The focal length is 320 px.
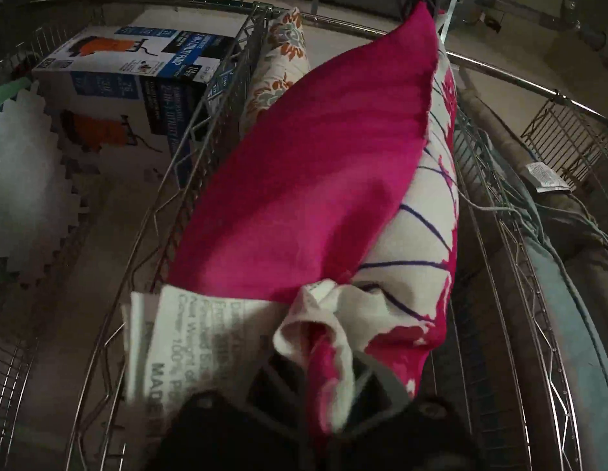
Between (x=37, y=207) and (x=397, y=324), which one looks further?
(x=37, y=207)

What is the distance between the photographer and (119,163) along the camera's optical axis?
606 millimetres

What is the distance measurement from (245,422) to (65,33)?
2.535ft

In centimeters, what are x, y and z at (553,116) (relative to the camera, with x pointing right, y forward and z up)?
(63.6, 70.9, 31.3)

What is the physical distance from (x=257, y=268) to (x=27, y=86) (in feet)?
1.885

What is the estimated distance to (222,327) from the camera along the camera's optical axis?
109 millimetres

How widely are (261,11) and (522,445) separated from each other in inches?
31.67

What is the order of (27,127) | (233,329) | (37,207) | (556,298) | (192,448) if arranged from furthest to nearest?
1. (37,207)
2. (27,127)
3. (556,298)
4. (233,329)
5. (192,448)

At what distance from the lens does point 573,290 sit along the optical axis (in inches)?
12.45

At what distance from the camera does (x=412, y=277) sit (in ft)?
0.416

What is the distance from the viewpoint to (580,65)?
201.6 centimetres

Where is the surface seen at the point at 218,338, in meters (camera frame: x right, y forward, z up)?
(-0.030, 0.107, -0.036)

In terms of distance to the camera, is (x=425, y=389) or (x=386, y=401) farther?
(x=425, y=389)

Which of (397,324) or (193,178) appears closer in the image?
(397,324)

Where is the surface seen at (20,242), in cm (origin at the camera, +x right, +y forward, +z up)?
(-46.8, 45.9, -0.7)

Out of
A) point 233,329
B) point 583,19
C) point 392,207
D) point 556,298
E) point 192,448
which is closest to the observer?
point 192,448

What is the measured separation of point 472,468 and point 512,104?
2217mm

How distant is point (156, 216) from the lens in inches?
11.07

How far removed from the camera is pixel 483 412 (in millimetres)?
330

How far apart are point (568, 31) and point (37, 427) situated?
10.439ft

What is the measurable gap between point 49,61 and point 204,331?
2.120 ft

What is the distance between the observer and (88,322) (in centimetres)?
68.0

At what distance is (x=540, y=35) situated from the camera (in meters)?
2.255
